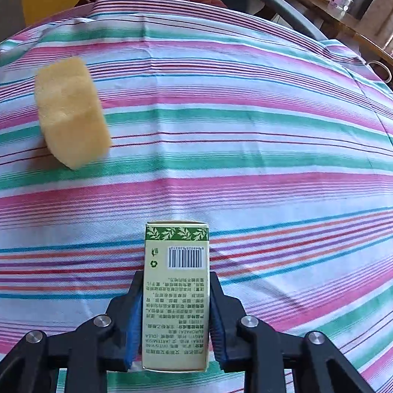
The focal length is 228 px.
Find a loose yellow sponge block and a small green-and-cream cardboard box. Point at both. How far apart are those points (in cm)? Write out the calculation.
Loose yellow sponge block: pixel (70, 112), depth ≈ 10.1 cm
Small green-and-cream cardboard box: pixel (176, 292), depth ≈ 9.6 cm
Gap in the image plane ≈ 10.3 cm
Depth gap = 10.1 − 9.6 = 0.5 cm
Straight-line distance = √(gap in the image plane² + depth gap²) = √(10.3² + 0.5²) = 10.3 cm
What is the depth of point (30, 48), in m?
0.17
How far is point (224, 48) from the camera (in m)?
0.20
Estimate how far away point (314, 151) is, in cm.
17.1
